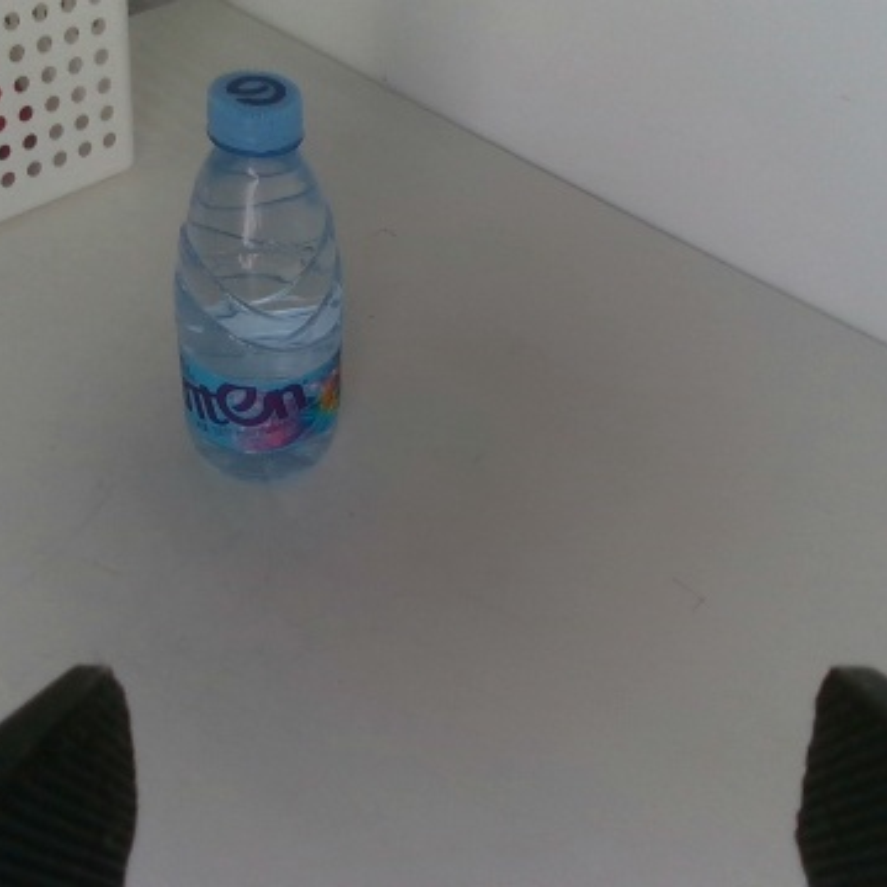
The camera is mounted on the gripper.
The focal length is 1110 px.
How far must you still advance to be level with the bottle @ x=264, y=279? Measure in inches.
11.7
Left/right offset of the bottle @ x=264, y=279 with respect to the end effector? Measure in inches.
left by 2.4
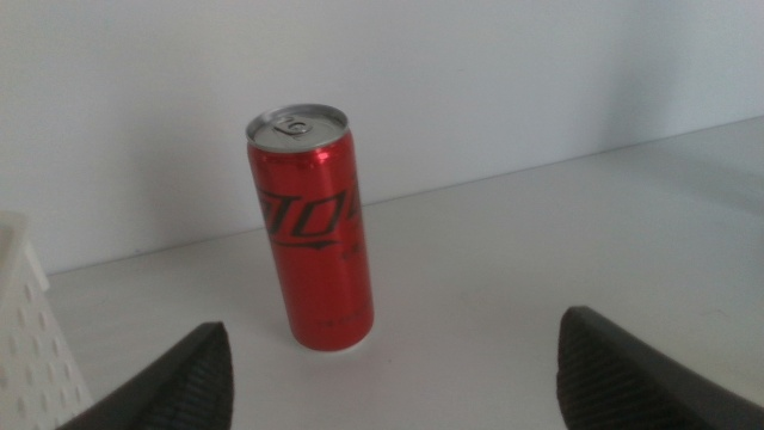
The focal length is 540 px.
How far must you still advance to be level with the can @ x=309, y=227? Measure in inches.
6.3
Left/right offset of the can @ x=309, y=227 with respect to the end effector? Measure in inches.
left by 1.6
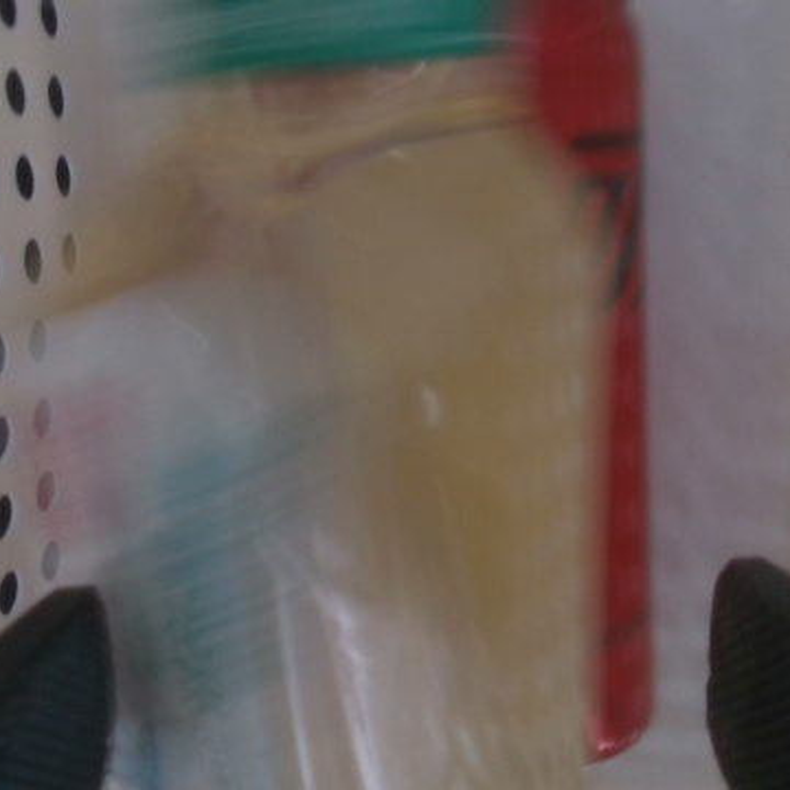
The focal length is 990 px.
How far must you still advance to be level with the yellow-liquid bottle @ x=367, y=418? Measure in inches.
4.0
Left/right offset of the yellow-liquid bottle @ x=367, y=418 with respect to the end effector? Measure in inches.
left by 0.3
